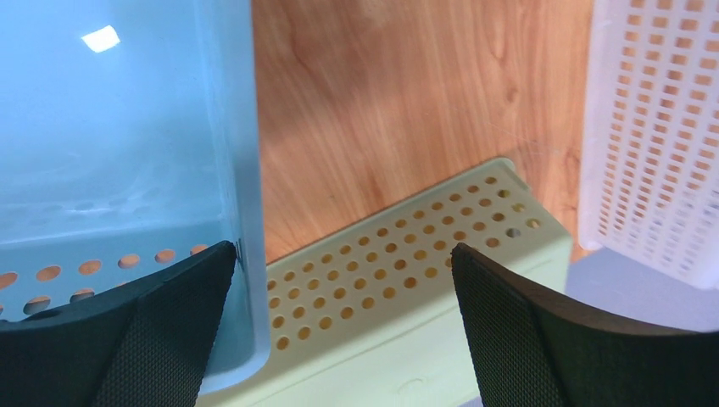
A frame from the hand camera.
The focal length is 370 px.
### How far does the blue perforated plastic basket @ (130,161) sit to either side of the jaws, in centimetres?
That's 10.5 cm to the left.

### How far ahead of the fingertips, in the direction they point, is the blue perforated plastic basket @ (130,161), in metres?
Still 0.048 m.

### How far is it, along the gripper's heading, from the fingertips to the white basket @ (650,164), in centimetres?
11.5 cm.

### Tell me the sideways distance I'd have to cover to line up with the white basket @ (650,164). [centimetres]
22.6 cm to the right, more or less.

